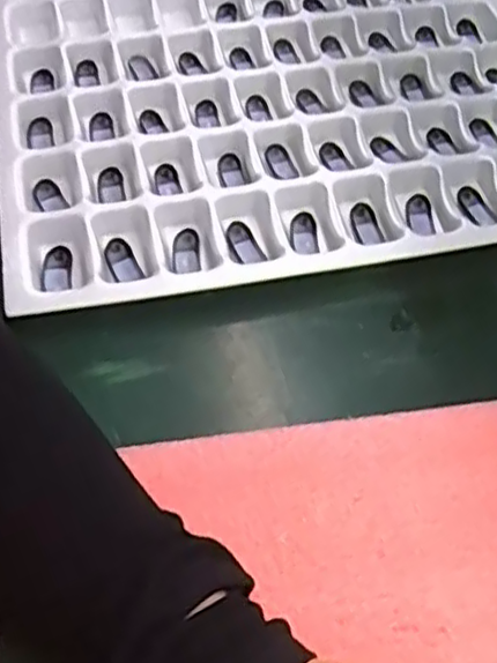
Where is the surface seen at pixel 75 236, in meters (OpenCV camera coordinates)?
(-0.086, -0.048, 0.396)

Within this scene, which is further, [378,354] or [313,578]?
[378,354]

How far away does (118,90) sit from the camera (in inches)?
18.11

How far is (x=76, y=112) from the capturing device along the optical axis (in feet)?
1.502

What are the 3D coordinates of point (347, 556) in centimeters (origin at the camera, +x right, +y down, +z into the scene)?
(3.7, 8.4, 28.6)

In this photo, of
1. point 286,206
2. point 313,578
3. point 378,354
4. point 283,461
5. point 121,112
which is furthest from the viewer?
point 121,112

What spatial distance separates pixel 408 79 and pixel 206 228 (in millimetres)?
180

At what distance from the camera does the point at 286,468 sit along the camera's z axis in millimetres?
308

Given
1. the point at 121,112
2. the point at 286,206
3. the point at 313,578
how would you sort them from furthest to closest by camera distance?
the point at 121,112
the point at 286,206
the point at 313,578

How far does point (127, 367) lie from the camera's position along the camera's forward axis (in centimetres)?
35.8

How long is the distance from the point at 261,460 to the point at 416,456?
0.062 m

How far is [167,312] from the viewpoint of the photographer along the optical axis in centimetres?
36.8

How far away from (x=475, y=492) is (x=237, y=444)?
0.316 feet

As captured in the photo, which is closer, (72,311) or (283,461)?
(283,461)

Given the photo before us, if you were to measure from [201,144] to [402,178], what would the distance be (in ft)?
0.365

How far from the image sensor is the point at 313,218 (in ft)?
1.337

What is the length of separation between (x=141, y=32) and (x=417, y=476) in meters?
0.344

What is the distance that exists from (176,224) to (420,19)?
0.789ft

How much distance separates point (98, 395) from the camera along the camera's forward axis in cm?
35.4

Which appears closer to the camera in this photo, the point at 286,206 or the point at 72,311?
the point at 72,311

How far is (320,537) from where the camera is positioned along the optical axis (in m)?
0.291

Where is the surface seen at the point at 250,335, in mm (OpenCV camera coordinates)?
(1, 2, 361)

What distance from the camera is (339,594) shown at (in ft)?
0.911
